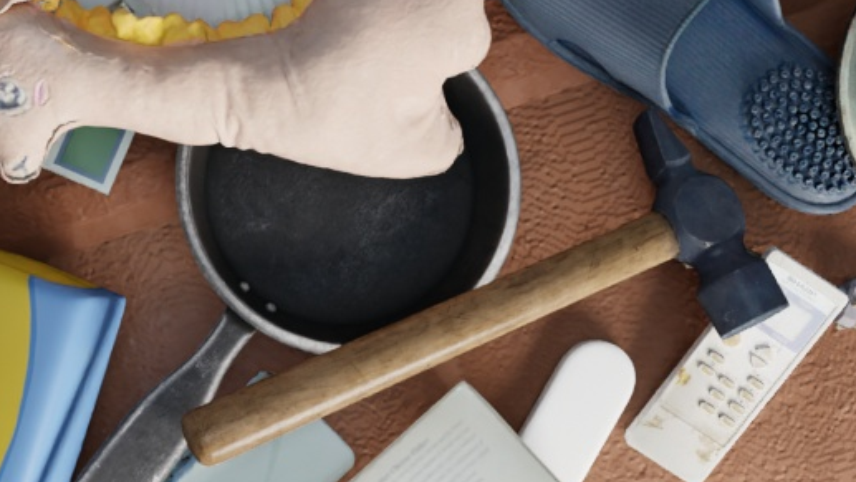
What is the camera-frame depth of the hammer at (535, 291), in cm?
78.8
